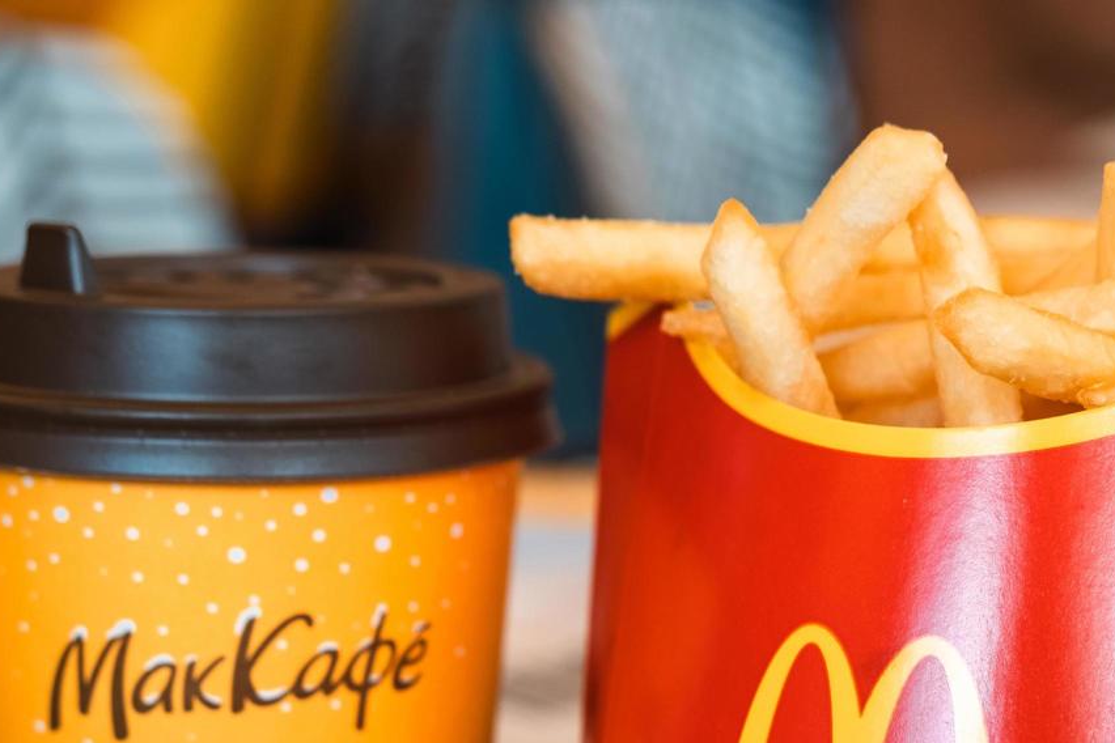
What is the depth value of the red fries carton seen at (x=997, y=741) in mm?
353 mm
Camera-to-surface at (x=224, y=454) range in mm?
386 mm
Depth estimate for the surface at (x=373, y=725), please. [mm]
408 mm
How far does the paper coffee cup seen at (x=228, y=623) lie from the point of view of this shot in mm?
394 mm
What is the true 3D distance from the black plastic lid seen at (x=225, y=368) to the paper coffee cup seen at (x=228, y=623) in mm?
35 mm
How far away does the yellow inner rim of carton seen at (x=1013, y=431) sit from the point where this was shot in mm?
349 mm
